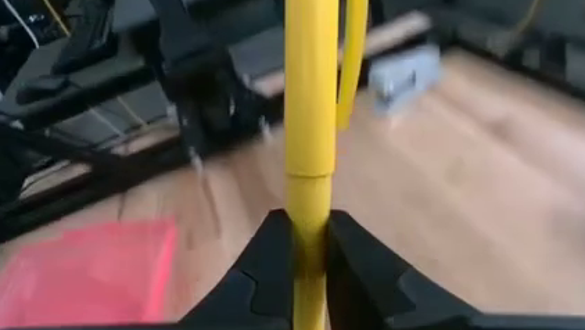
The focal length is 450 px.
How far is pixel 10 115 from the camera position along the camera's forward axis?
883 mm

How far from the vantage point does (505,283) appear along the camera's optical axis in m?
0.357

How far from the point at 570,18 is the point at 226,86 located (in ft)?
8.598

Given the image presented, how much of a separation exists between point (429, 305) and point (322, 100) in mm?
46

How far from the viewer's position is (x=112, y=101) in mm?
950

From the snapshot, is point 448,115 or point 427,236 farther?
point 448,115

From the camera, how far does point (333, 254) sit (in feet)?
0.288

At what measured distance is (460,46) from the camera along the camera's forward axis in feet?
2.232

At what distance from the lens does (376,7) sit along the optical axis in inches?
115.08

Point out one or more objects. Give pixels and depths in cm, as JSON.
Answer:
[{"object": "yellow pen", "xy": [312, 57], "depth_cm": 9.0}]

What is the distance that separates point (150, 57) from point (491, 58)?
0.651 metres

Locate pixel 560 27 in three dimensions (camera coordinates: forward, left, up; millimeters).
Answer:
(2504, -1461, 756)

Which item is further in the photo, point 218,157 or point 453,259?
point 218,157

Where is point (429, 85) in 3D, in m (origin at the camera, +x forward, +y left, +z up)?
(0.632, -0.188, 0.111)

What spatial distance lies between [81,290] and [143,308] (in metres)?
0.104

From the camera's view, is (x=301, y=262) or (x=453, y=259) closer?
(x=301, y=262)

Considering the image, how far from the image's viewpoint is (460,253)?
0.391m

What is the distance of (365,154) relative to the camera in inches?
21.41
